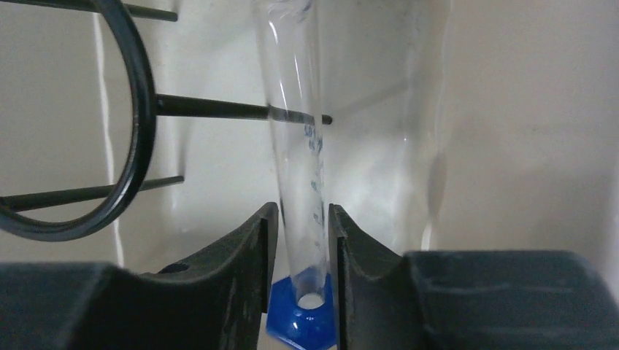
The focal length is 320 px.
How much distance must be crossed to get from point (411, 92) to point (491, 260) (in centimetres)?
16.1

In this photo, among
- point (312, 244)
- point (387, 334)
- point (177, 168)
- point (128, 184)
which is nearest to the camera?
point (387, 334)

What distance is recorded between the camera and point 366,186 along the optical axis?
0.198 meters

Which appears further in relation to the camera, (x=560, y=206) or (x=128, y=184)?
(x=560, y=206)

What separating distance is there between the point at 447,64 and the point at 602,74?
77mm

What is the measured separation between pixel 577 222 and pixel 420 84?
0.118 meters

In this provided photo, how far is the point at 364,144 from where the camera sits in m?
0.193

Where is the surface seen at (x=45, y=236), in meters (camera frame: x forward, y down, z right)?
(0.093, 0.019, -0.080)

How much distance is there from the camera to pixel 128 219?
0.770ft

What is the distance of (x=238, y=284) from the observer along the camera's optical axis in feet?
0.288

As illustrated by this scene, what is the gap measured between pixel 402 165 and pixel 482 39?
0.265 ft

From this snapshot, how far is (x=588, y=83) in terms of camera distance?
16.3cm

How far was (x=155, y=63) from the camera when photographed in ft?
0.658

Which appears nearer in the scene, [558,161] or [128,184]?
[128,184]

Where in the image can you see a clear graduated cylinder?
(292, 109)

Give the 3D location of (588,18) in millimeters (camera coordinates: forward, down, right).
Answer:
(159, -78, 138)

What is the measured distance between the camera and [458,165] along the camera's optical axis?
7.33 inches

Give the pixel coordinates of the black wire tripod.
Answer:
[140,109]

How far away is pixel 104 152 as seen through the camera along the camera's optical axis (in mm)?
183
